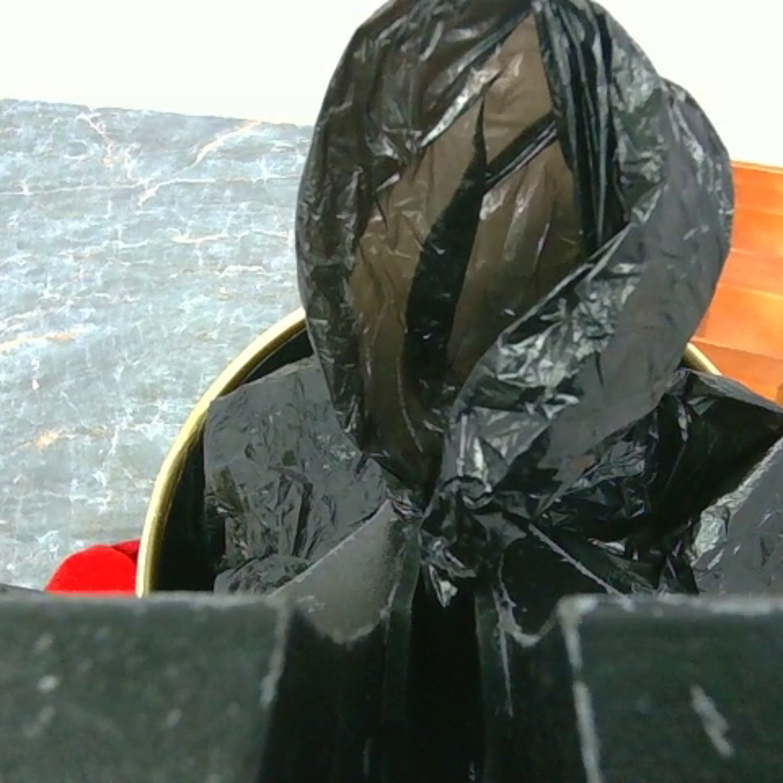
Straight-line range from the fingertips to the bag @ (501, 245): 6.1cm.
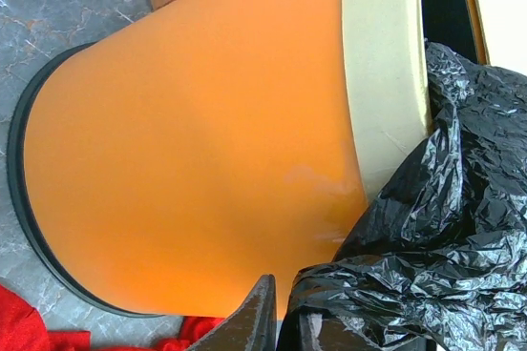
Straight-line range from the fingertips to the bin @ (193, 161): 7.3cm.
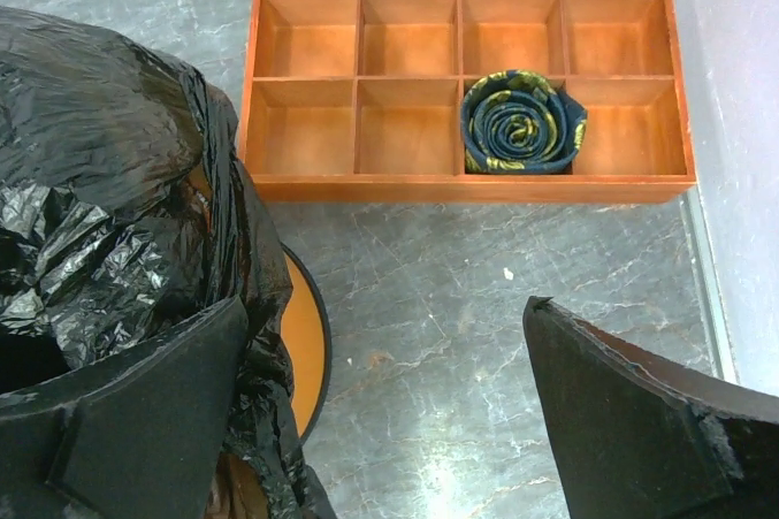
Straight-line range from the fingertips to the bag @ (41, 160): 10.5cm.
